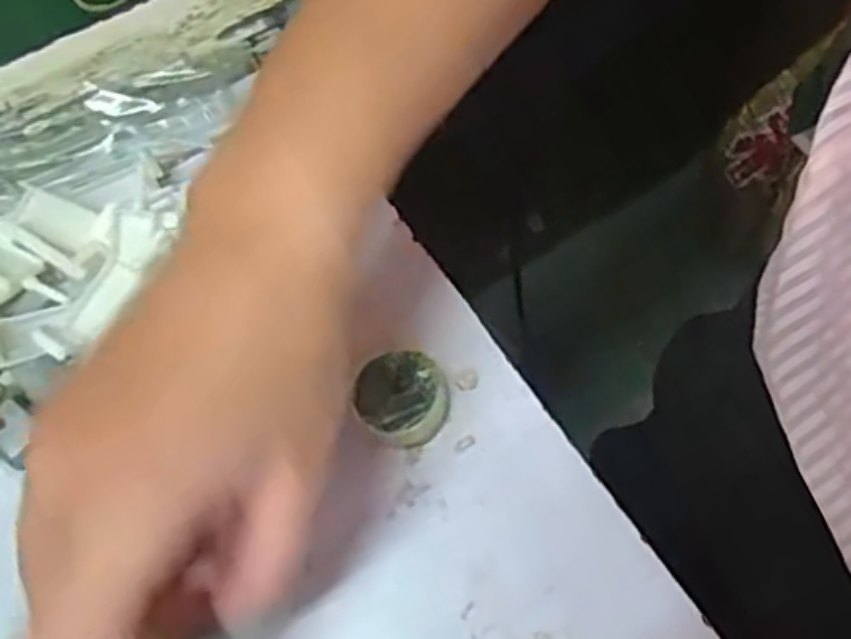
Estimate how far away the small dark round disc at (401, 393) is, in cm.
33.4
